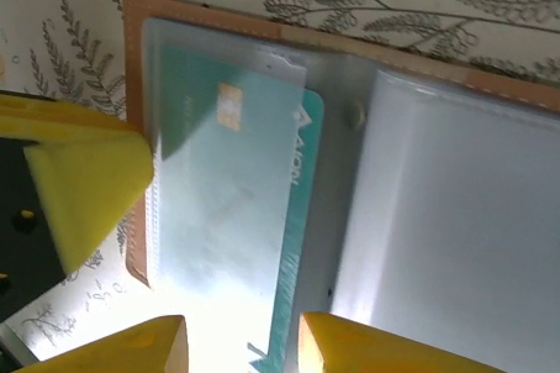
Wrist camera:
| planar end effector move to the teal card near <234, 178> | 0cm to the left, 1cm up |
